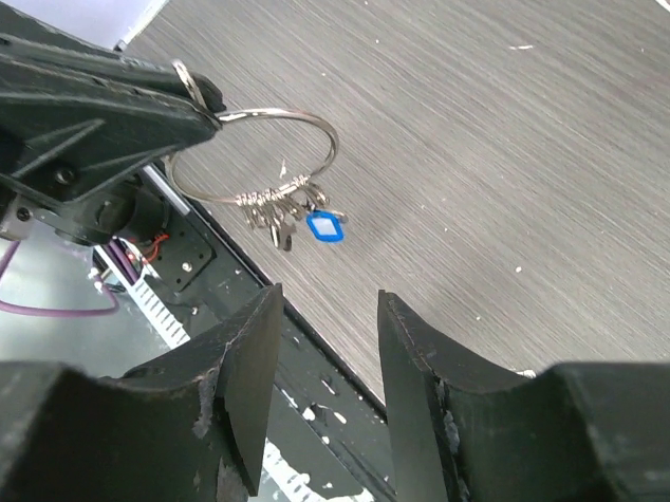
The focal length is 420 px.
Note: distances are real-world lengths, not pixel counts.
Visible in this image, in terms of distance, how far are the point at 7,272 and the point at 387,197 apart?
1.721 ft

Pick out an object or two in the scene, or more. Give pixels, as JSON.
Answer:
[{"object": "keyring", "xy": [302, 119]}]

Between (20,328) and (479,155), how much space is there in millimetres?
608

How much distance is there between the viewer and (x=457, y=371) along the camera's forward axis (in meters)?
0.08

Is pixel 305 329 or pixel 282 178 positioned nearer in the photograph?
pixel 305 329

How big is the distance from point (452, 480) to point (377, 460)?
1.244ft

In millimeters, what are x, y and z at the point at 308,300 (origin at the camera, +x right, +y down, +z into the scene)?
(-29, 54, 450)

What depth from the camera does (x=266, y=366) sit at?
0.12m

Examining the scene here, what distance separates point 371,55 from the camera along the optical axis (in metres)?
0.48

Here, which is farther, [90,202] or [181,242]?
[181,242]

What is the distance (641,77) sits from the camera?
15.86 inches

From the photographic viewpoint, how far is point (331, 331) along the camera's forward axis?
43.8 centimetres

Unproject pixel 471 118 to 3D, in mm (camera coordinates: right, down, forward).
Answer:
(146, -141, 439)

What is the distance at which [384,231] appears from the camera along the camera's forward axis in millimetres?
442

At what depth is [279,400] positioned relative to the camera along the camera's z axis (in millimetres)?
436

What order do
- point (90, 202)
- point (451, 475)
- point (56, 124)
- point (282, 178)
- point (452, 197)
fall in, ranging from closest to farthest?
1. point (451, 475)
2. point (56, 124)
3. point (90, 202)
4. point (452, 197)
5. point (282, 178)

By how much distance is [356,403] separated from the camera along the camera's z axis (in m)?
0.42

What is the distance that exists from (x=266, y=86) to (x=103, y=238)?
261 mm
